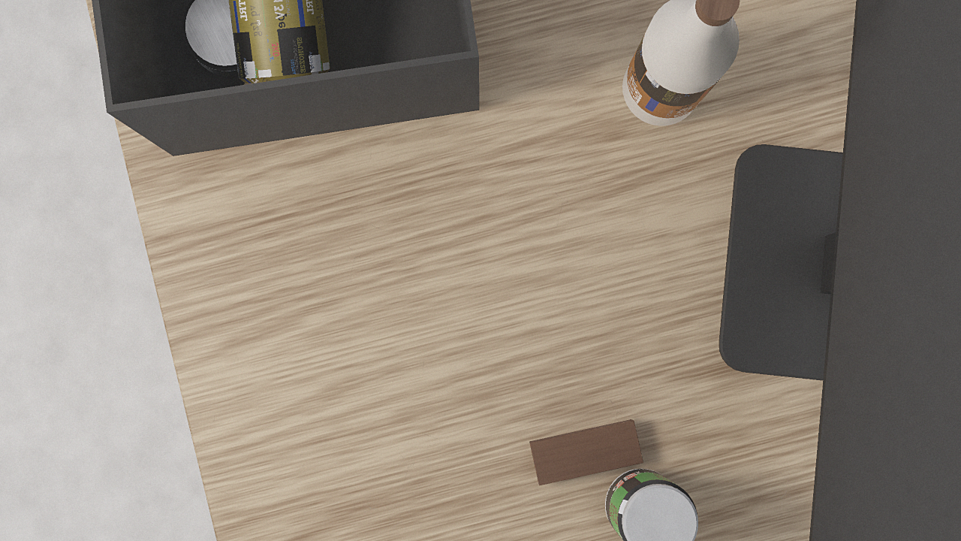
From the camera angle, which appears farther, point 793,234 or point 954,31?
point 793,234

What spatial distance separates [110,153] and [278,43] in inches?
39.76

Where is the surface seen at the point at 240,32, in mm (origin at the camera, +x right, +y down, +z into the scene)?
(-214, -212, 1135)

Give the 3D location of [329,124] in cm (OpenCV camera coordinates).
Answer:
(-14.1, -13.7, 119.3)

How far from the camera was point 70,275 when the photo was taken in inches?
79.99

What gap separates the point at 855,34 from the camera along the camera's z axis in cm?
114.8

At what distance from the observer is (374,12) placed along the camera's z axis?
4.063 ft

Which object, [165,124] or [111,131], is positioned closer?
[165,124]

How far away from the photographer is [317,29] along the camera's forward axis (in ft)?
3.758

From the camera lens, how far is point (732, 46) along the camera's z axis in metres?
1.033

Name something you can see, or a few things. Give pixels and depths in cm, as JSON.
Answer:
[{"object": "monitor", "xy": [869, 279], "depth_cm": 102.8}, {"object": "jar", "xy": [278, 39], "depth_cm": 112.5}]

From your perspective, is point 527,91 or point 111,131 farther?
point 111,131

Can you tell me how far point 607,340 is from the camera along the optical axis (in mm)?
1219

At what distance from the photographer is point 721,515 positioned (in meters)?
1.208

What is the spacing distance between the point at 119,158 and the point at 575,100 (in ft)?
3.453

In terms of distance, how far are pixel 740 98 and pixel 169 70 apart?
0.556 meters

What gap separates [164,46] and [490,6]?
0.320 metres

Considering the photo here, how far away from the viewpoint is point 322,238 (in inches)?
48.28
